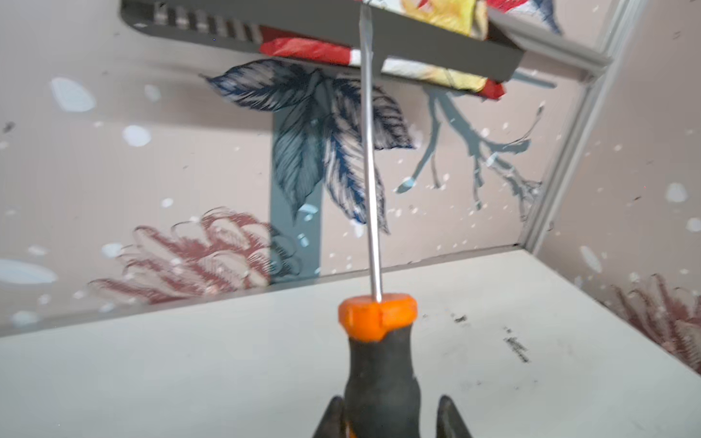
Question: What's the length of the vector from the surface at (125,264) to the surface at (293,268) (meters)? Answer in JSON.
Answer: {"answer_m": 0.226}

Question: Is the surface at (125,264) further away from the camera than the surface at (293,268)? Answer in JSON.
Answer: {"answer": false}

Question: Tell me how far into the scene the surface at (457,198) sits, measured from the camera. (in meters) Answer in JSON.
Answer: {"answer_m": 0.671}

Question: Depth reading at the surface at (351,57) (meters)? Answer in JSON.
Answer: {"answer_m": 0.311}

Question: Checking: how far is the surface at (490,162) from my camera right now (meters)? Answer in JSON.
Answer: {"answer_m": 0.663}

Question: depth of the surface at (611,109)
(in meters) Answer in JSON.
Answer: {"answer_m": 0.623}

